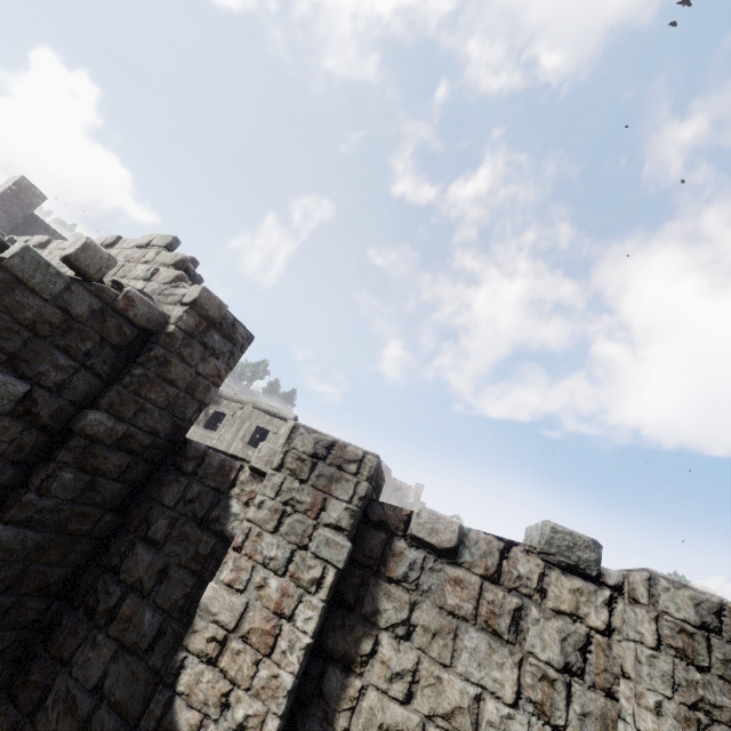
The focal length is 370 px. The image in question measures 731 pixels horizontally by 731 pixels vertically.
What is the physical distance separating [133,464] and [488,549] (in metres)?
4.79

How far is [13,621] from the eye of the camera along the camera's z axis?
4184mm

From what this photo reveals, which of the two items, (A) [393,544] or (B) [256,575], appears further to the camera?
(A) [393,544]

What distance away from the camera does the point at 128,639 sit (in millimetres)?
4285

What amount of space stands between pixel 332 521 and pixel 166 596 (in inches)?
89.9

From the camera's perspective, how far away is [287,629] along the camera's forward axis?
3816 millimetres

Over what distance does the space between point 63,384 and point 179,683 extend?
358 cm

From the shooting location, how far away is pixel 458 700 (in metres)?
3.69

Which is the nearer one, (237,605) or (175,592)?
(237,605)

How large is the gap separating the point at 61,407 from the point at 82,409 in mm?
219

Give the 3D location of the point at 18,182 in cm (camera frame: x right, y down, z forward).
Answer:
(-1706, -902, 1798)

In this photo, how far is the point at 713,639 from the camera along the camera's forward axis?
134 inches

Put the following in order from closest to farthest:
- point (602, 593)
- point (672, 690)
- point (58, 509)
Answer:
1. point (672, 690)
2. point (602, 593)
3. point (58, 509)

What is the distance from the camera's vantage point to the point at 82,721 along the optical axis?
395 centimetres

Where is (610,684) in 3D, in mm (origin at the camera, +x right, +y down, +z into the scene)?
(2429, 3165, 3623)

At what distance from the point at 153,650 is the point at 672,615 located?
5.51m

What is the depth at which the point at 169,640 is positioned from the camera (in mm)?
4230

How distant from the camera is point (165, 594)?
448cm

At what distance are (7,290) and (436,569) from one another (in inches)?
224

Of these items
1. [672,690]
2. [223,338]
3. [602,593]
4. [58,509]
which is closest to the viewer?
[672,690]

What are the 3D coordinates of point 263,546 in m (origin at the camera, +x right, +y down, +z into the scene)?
(-1.19, 2.11, 4.25)

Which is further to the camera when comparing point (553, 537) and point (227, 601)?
point (553, 537)

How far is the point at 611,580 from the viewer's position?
4043 mm
